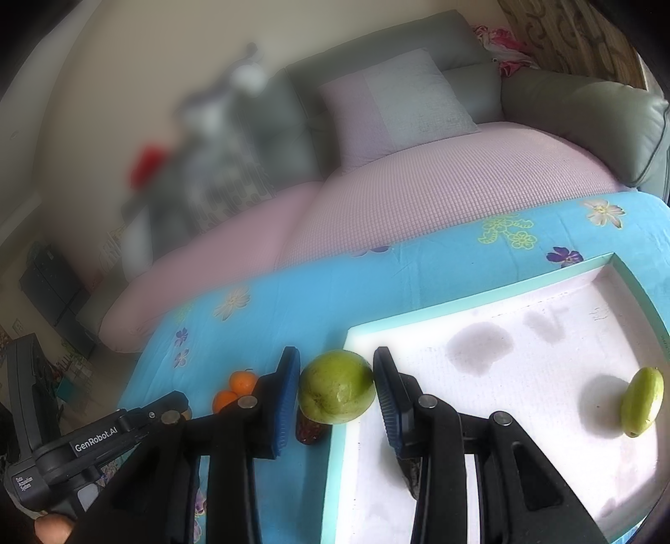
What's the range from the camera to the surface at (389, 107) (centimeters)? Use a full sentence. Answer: The picture puts the surface at (389, 107) at a depth of 55.0 centimetres.
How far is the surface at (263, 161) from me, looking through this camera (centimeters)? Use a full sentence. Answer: Looking through the camera, the surface at (263, 161) is about 86.7 centimetres away.
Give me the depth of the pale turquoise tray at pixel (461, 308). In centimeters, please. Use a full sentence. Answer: Along the camera's viewing axis, the pale turquoise tray at pixel (461, 308) is 20.3 centimetres out.
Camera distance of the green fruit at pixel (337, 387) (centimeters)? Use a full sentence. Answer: The green fruit at pixel (337, 387) sits 10.5 centimetres from the camera.
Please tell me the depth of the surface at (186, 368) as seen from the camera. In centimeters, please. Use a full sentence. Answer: The surface at (186, 368) appears at a camera distance of 35.5 centimetres.
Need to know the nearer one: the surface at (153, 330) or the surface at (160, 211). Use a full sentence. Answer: Of the two, the surface at (153, 330) and the surface at (160, 211), the one nearest the camera is the surface at (153, 330).
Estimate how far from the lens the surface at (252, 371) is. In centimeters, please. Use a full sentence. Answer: The surface at (252, 371) lies at roughly 29.2 centimetres from the camera.
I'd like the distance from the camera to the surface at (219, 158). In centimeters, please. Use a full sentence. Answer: Along the camera's viewing axis, the surface at (219, 158) is 78.8 centimetres out.
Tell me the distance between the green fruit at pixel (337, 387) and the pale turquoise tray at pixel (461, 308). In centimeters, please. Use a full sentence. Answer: The vector from the green fruit at pixel (337, 387) to the pale turquoise tray at pixel (461, 308) has a length of 14.9 centimetres.
